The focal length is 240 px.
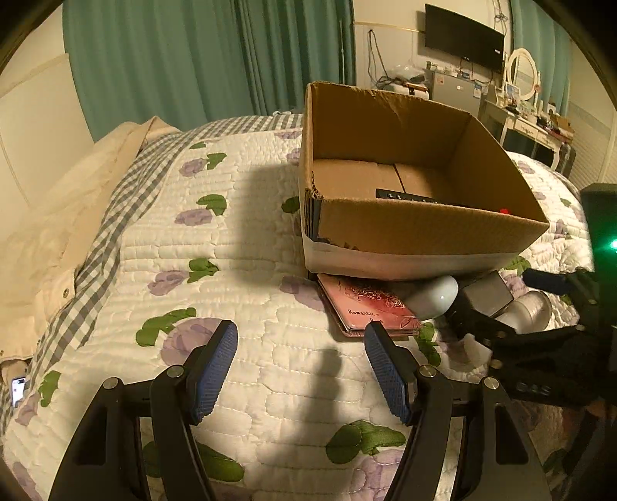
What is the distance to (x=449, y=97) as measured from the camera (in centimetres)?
107.6

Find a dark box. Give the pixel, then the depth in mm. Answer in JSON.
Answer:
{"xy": [487, 296], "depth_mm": 161}

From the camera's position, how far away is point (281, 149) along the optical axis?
12.46 inches

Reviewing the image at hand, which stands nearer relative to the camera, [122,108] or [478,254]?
[478,254]

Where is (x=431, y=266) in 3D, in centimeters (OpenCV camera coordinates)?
(10.1, 0.2, 16.2)

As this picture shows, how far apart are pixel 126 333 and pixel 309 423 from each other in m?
0.137

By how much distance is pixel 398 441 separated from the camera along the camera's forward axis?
10.5cm

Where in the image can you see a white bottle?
(530, 308)

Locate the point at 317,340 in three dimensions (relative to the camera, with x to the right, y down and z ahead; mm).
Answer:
(12, 48, 142)

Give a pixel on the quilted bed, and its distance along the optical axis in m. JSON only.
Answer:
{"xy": [216, 278], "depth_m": 0.191}

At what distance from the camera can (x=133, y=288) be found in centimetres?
19.1

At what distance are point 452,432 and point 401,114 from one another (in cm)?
31.8

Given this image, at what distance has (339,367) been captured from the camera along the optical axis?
133 mm

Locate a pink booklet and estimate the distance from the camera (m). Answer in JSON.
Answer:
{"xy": [370, 308], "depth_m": 0.155}

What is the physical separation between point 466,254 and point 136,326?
251mm

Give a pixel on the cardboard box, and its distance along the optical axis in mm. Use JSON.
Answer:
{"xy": [409, 185], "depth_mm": 270}

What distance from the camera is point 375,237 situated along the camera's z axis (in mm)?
136

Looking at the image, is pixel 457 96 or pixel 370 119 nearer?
pixel 370 119

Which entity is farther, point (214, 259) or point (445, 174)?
point (445, 174)

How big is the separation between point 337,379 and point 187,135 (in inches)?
22.15

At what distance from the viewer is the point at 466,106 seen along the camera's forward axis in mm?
1079

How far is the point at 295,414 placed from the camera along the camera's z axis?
109 mm

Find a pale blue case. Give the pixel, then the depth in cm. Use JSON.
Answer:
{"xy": [434, 296], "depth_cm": 15.8}
